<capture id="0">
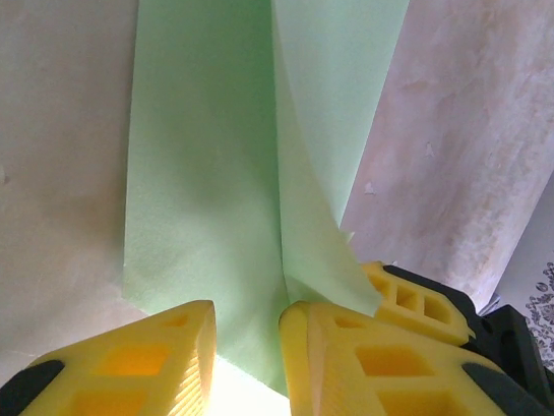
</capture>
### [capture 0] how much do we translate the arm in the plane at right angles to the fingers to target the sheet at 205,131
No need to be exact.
Shift it 1 cm left and 4 cm up.

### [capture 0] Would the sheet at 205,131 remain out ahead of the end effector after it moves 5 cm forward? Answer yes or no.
No

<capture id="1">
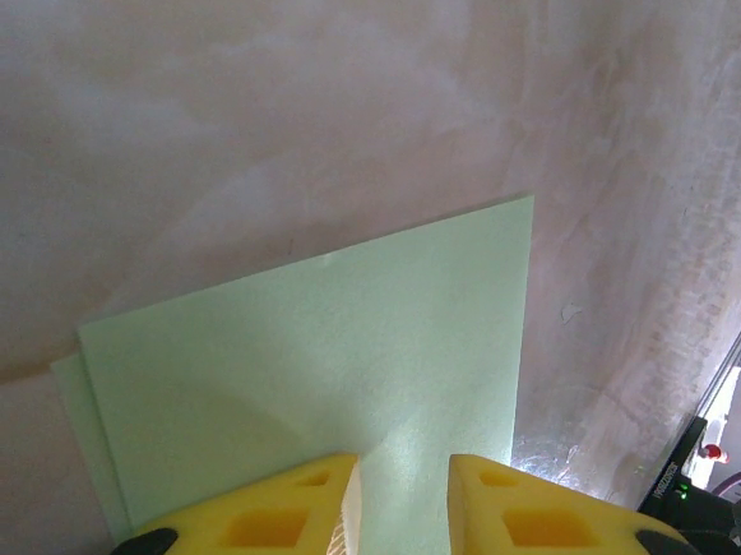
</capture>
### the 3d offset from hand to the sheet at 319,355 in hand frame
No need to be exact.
The sheet at 319,355 is 1 cm left, 3 cm up and 0 cm forward.

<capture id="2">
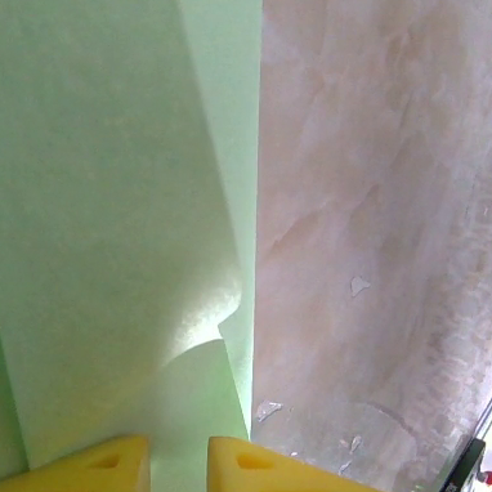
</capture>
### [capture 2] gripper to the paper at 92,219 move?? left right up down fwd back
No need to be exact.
Travel 1 cm left, 5 cm up and 0 cm forward.

